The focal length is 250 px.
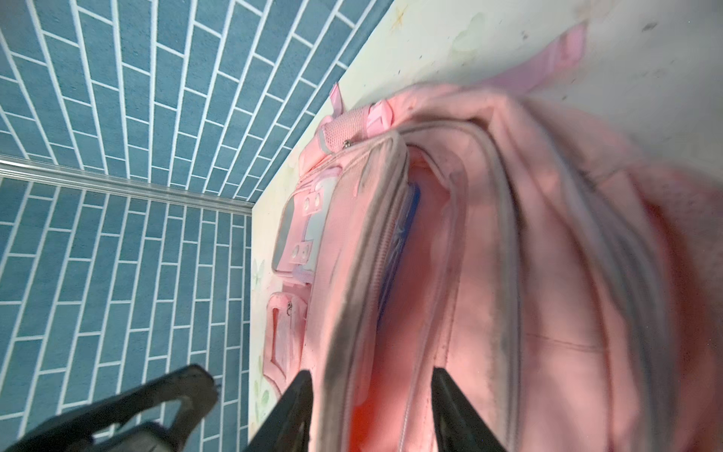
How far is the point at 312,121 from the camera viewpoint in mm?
515

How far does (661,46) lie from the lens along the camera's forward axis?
147 mm

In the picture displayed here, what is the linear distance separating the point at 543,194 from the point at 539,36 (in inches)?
6.17

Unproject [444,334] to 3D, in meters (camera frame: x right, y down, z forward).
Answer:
(0.043, 0.052, 0.143)

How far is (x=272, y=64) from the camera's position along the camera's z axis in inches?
17.34

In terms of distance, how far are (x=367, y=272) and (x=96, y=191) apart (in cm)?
85.2

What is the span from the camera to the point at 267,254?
646 mm

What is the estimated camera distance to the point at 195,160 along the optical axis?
0.635 meters

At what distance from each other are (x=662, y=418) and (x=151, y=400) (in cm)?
21.3

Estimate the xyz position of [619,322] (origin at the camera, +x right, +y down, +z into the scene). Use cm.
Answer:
(10.1, 3.2, 10.2)

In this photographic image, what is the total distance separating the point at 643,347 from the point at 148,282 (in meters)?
0.861

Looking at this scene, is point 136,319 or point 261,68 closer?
point 261,68

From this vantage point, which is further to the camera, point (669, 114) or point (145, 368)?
point (145, 368)

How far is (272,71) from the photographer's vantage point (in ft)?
1.482

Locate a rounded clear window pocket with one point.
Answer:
(289, 234)

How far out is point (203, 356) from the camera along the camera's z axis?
2.180ft

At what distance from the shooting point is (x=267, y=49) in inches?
16.47

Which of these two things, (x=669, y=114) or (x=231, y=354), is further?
(x=231, y=354)
